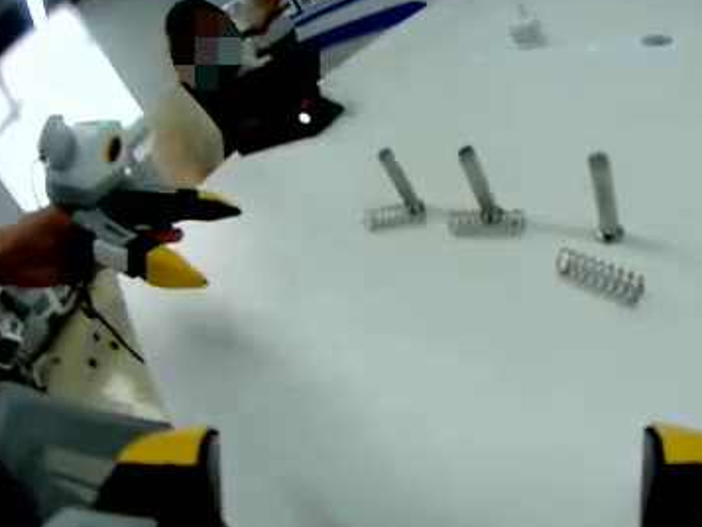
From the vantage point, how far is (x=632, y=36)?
347 millimetres

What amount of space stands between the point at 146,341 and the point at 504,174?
0.414m

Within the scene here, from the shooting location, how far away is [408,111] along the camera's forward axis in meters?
0.478

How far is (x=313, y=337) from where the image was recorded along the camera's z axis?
0.288 m

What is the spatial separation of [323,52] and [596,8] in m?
3.512

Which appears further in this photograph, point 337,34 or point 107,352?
point 337,34

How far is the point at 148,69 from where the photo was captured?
367.8cm

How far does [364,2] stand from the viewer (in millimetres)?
2714

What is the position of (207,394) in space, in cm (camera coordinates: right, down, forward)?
(-11.9, 10.5, 31.0)

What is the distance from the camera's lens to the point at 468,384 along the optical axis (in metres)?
0.199

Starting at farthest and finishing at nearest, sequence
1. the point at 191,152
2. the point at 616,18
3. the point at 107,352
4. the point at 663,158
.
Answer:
1. the point at 107,352
2. the point at 191,152
3. the point at 616,18
4. the point at 663,158

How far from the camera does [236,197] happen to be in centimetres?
57.4

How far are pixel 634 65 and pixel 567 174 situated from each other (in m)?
0.189

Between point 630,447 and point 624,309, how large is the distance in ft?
0.242

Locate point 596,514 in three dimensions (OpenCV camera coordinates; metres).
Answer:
(0.092, 0.105, 0.122)

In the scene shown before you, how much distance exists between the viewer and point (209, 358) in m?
0.340

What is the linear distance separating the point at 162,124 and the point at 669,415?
114.9 cm

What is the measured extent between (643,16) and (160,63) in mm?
4555

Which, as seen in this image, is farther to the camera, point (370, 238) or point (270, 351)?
point (370, 238)

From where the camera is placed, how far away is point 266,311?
1.116ft

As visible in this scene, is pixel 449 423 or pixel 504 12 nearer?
pixel 449 423

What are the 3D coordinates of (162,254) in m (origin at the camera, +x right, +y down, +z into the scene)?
(-0.134, -0.004, 0.269)

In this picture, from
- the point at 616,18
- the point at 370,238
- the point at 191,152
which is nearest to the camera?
the point at 370,238
